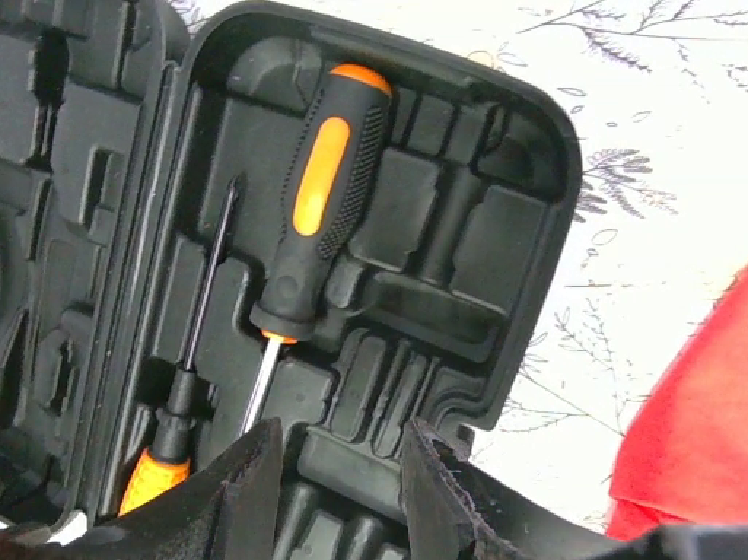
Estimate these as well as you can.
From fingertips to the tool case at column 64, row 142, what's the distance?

About 6.8 in.

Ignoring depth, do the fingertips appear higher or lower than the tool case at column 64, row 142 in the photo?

Lower.

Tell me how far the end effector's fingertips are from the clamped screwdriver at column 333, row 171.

approx 3.5 in

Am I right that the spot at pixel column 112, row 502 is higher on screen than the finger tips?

No.

